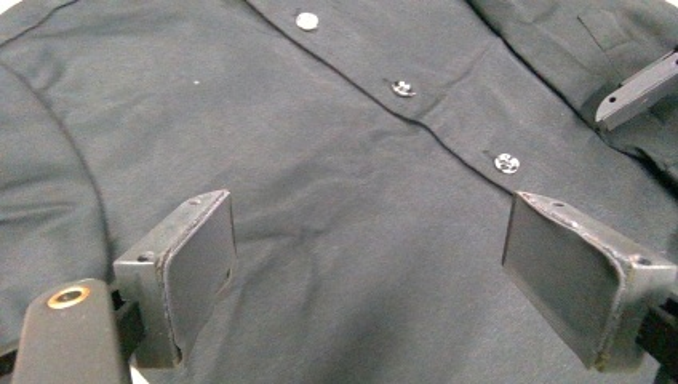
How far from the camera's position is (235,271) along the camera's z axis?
0.445 ft

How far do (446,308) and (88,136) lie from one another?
17.8 centimetres

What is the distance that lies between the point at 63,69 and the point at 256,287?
155 mm

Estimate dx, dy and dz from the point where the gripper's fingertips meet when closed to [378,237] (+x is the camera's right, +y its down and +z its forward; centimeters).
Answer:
(0.7, 1.2, 3.5)

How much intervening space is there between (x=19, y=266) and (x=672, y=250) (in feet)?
0.91

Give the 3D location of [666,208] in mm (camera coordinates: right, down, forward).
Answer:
(158, 8, 167)

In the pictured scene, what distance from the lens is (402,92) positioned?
18.3 centimetres

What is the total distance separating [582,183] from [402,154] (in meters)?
0.09

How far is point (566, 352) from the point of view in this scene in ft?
0.44

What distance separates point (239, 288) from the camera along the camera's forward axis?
135 mm

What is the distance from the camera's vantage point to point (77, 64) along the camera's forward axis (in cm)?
18.0

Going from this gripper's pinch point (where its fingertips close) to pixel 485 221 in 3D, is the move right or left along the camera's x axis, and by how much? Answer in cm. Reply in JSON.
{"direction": "right", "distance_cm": 5.6}

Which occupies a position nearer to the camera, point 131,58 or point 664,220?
point 664,220

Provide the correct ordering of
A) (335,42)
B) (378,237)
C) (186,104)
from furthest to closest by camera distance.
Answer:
(335,42) → (186,104) → (378,237)

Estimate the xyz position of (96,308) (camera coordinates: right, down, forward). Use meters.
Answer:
(-0.043, 0.020, 0.061)

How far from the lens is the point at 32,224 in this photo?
142 millimetres

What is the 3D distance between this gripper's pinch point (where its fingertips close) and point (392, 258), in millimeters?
40

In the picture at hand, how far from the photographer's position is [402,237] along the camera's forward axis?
15.0 cm

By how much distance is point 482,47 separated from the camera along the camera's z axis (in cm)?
20.5

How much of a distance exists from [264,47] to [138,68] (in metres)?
0.07

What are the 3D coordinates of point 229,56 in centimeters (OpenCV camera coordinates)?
(-6.0, -7.4, 19.0)

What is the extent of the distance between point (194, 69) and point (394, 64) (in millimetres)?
108

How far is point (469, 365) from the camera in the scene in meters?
0.13

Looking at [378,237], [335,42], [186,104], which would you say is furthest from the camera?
[335,42]

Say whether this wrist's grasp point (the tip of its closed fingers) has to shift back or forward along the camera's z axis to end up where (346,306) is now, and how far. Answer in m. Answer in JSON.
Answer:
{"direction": "forward", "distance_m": 0.022}

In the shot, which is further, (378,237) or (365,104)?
(365,104)
